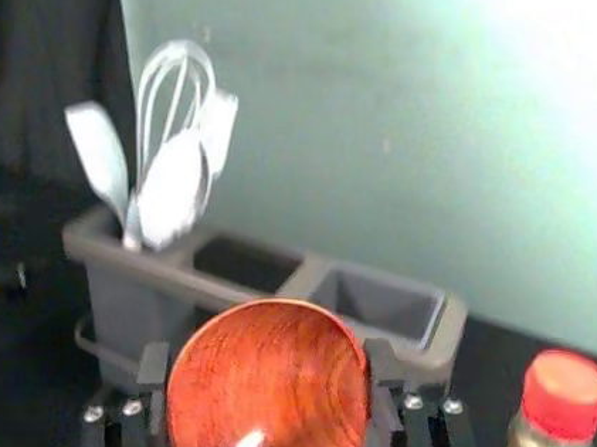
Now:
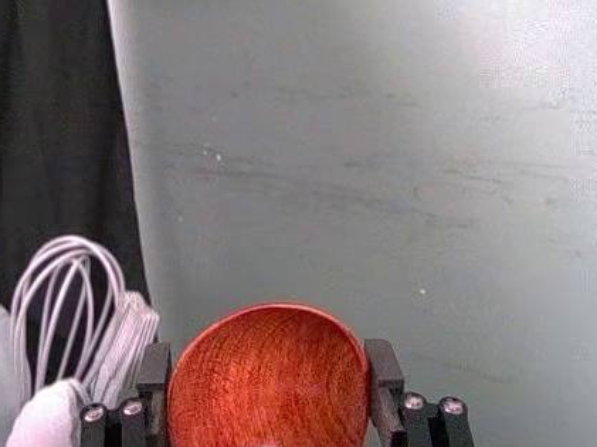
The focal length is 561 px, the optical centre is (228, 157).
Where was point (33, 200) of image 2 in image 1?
[35, 75]
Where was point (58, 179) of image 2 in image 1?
[58, 55]
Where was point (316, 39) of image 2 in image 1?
out of view
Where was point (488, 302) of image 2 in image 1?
[437, 151]
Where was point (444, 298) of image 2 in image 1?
[402, 150]
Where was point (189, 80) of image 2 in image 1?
out of view
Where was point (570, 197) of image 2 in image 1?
[509, 62]
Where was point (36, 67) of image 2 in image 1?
out of view
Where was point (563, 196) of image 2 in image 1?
[503, 61]
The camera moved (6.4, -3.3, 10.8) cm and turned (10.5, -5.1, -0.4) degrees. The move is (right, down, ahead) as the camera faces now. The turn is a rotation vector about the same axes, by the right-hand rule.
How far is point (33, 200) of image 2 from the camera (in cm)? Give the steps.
Same point in image 1: (35, 75)
Lens distortion: small
Corrected for the turn = (35, 75) rotated by (-10.5, 5.1, 0.4) degrees = (91, 178)
Parallax in x = 91 - 33 = 58 px
Pixels from centre = 91 - 228 = -137 px
Depth = (focal length * move right - pixels from centre * move ahead) / parallax = (561 * 6.4 - (-137) * 10.8) / 58 = (3590.4 - (-1479.6)) / 58 = 5070 / 58 = 87.4 cm
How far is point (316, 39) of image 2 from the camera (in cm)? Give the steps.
Same point in image 1: out of view, so can't triangulate
Estimated depth ~ 71.9 cm
